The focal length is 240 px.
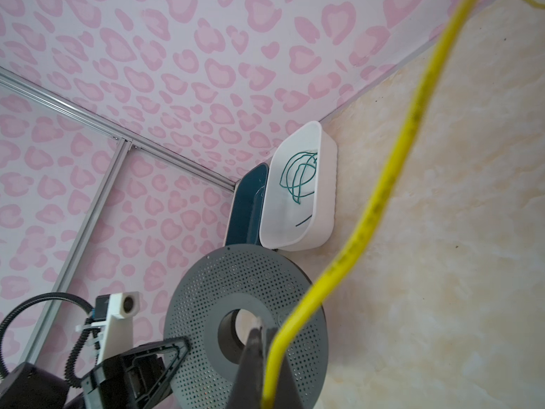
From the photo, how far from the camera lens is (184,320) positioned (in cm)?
29.1

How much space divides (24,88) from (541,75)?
105.7cm

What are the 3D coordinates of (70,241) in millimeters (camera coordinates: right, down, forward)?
(-568, 98, 637)

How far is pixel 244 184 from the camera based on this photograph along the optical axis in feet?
2.254

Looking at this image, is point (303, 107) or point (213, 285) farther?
point (303, 107)

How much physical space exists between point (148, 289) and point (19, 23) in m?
0.688

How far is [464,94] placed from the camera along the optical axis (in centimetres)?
32.7

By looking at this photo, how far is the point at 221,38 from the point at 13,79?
621 millimetres

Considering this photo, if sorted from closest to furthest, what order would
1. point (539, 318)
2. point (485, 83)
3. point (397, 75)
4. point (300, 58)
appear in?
1. point (539, 318)
2. point (485, 83)
3. point (397, 75)
4. point (300, 58)

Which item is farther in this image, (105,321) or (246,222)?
(246,222)

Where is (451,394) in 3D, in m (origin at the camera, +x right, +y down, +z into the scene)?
(0.175, 0.174, 0.236)

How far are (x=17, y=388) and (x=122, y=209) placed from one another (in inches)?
21.97

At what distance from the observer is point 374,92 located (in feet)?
1.529

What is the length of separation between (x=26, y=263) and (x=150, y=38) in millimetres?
605

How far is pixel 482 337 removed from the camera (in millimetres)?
233

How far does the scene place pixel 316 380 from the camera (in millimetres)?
242

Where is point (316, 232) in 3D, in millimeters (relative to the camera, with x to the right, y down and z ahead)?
(73, 44, 397)

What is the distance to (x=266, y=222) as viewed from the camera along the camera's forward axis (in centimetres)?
51.9

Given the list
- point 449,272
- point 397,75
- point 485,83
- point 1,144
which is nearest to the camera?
point 449,272

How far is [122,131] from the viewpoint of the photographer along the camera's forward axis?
750mm

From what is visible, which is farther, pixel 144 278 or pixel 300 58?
pixel 144 278

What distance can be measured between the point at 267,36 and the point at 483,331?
1.697 feet

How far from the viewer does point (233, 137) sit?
2.388 feet
